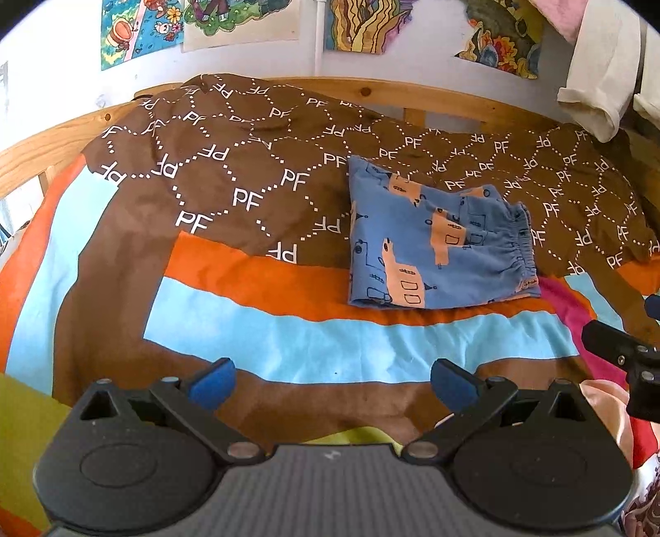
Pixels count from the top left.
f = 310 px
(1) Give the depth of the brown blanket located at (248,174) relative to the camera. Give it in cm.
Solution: Looks like 31.8 cm.
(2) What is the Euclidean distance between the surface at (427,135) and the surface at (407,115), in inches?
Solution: 2.7 in
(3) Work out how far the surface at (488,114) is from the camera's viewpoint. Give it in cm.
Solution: It's 52.7 cm away.
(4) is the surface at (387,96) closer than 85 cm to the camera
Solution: Yes.
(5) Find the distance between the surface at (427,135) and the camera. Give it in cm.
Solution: 52.1 cm.
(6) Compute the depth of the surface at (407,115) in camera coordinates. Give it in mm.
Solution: Roughly 544 mm from the viewpoint.
